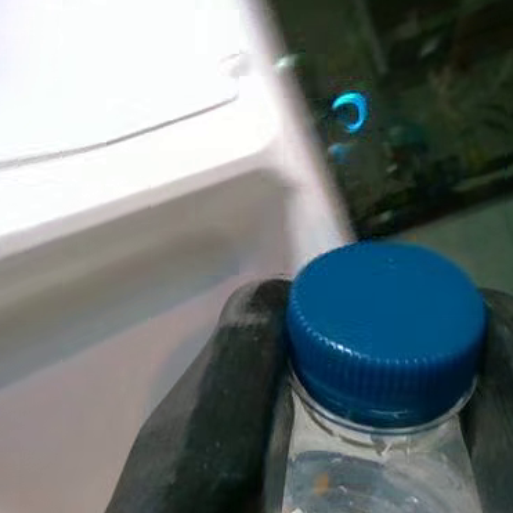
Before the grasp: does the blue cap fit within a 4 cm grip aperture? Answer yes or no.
yes
